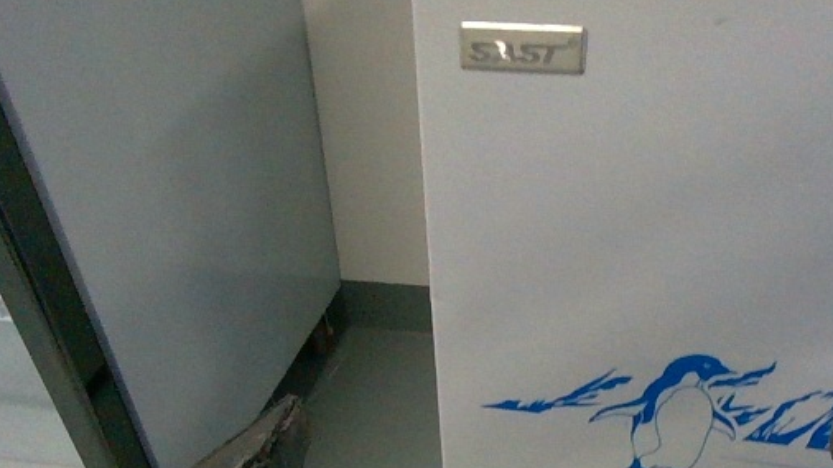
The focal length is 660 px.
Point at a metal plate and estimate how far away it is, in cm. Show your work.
Pixel: (522, 48)
Edge pixels: (459, 45), (584, 50)
Apparent size = sqrt((584 - 459)^2 + (50 - 45)^2) = 125 px
Physical size ≈ 6.9 cm
Distance from the camera = focal length * physical size / apparent size = 660 * 6.9 / 125 = 36.4 cm
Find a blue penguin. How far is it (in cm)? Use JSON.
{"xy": [675, 417], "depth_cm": 48.3}
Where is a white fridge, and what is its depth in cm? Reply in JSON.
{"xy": [725, 248], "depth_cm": 40.7}
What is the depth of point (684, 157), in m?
0.38
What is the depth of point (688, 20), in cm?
33.5
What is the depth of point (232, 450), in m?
0.08
